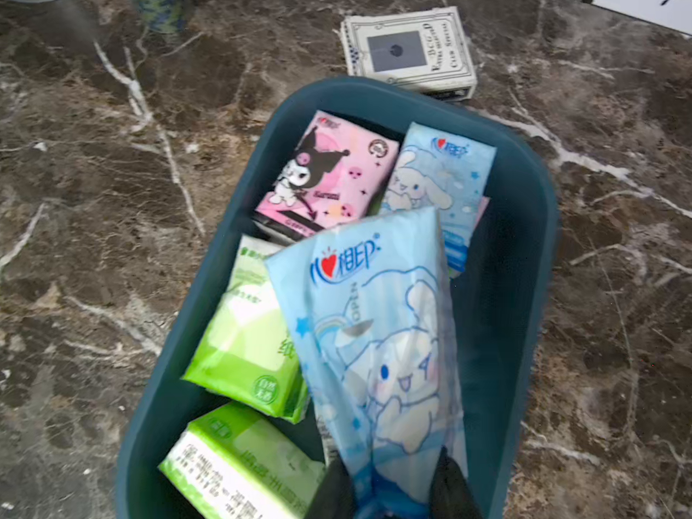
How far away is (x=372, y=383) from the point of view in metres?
0.092

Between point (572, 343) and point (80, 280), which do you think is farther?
point (80, 280)

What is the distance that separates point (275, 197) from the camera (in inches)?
8.01

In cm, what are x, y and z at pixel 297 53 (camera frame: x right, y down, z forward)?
(-3.6, -15.2, 29.8)

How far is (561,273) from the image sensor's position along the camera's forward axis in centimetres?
24.8

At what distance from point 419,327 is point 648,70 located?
1.154 ft

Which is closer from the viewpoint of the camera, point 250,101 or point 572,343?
point 572,343

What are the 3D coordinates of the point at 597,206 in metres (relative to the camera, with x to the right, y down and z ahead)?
(0.191, -0.037, 0.259)

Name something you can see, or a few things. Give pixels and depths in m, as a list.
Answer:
- blue cartoon pack (378,332): 0.095 m
- pink cartoon pack (321,175): 0.204 m

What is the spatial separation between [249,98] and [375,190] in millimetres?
147

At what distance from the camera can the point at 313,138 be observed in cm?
21.2

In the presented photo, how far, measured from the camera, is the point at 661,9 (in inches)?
12.31

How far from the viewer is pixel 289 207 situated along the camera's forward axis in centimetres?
20.1

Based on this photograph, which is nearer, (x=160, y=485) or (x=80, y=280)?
(x=160, y=485)

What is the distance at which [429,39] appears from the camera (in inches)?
10.80

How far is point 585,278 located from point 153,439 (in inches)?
10.80

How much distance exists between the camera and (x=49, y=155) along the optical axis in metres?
0.280

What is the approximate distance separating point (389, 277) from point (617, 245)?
244 mm
